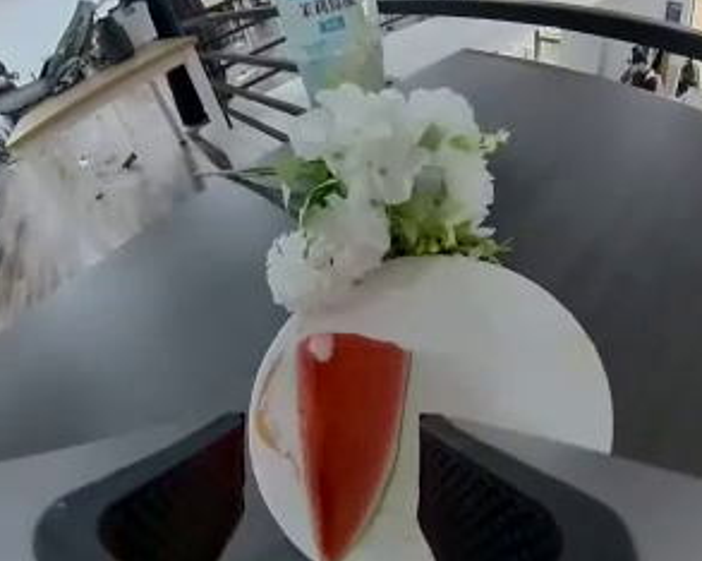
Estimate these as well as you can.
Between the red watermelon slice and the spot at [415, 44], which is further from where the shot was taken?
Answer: The spot at [415, 44] is farther.
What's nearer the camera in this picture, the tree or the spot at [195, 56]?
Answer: No tree in view, so I can't say.
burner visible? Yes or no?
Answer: no
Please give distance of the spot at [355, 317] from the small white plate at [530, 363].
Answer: Looks like 3.2 in.
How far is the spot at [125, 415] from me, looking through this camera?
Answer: About 7.0 in.
